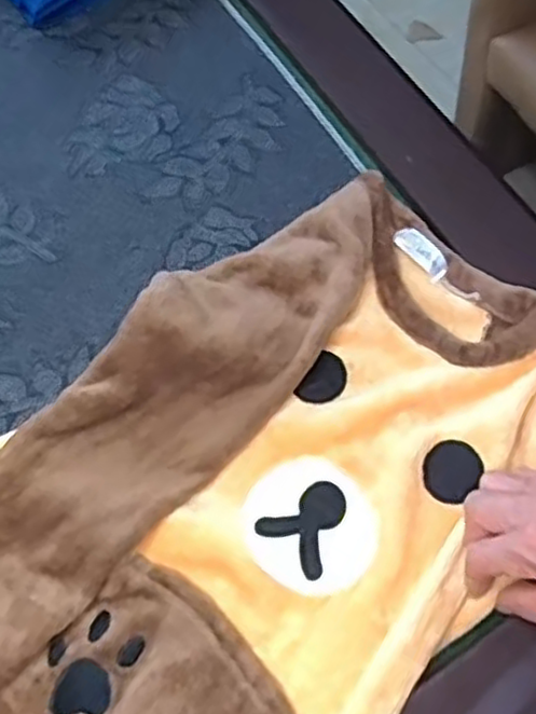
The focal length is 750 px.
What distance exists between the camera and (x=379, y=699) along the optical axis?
17.02 inches

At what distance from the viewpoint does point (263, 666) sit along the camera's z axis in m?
0.463

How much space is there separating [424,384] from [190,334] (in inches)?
6.35

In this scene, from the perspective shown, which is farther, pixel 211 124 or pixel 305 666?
pixel 211 124

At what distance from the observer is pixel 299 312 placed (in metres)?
0.532

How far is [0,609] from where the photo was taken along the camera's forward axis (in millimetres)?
483

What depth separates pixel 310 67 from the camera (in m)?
0.631

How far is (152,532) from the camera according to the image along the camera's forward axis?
19.18 inches

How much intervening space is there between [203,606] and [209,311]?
7.24 inches

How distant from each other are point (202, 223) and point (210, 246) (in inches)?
0.84

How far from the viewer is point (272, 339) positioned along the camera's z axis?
0.518 m

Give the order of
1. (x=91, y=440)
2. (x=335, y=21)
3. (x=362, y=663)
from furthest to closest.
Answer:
(x=335, y=21) → (x=91, y=440) → (x=362, y=663)

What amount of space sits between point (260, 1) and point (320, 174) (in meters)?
0.190

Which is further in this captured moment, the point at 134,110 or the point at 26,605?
the point at 134,110

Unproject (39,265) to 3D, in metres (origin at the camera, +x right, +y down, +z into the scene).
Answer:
(-0.175, -0.071, 0.589)

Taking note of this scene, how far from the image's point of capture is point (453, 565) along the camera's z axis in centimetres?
46.5

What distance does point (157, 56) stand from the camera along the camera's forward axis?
651 mm

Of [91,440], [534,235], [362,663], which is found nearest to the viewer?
[362,663]

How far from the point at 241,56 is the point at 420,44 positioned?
1065 mm

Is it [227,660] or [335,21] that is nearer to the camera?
[227,660]

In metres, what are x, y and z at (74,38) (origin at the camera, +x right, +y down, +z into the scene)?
(-0.173, -0.286, 0.663)

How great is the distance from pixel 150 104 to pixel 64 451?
1.005 ft

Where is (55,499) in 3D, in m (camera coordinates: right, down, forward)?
(-0.130, 0.086, 0.489)
